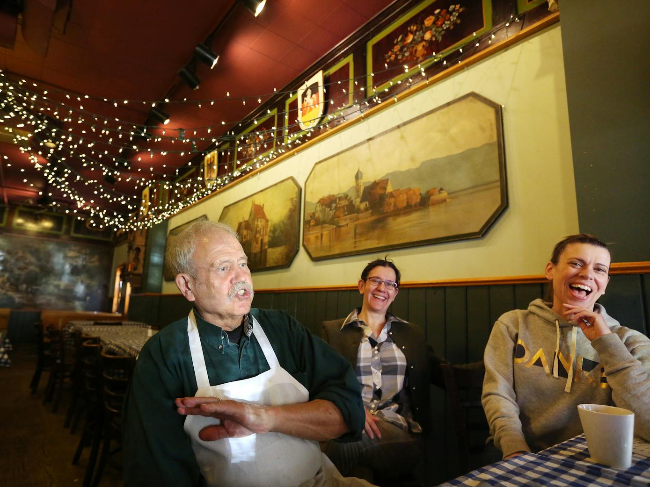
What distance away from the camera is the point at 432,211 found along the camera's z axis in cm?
309

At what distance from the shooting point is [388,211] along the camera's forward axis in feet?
11.4

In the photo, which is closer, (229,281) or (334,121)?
(229,281)

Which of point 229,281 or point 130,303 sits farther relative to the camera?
point 130,303

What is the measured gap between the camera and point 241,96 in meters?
5.52

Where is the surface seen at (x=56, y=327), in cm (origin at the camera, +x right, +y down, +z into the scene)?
(-501, 158, 687)

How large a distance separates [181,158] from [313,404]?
25.8 ft

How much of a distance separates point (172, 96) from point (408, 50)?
384cm

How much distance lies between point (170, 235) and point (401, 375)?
7.81 m

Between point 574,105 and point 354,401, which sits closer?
point 354,401

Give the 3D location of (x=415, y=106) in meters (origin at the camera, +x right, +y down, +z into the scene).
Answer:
(0.84, -1.27, 3.40)

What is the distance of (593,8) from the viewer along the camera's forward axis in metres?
2.15

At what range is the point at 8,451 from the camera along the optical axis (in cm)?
313

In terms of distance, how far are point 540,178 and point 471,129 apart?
2.27ft

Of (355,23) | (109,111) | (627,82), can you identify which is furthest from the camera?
(109,111)

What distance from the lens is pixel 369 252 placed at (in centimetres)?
364

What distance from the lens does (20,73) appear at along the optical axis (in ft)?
17.5

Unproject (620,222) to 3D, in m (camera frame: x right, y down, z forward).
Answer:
(1.55, -0.11, 1.92)

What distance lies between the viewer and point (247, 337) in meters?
1.29

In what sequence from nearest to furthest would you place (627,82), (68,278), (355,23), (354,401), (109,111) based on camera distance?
(354,401) < (627,82) < (355,23) < (109,111) < (68,278)

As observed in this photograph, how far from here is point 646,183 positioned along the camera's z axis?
186 centimetres

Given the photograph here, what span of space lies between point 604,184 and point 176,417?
2.30 metres

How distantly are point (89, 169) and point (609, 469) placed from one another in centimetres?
1056
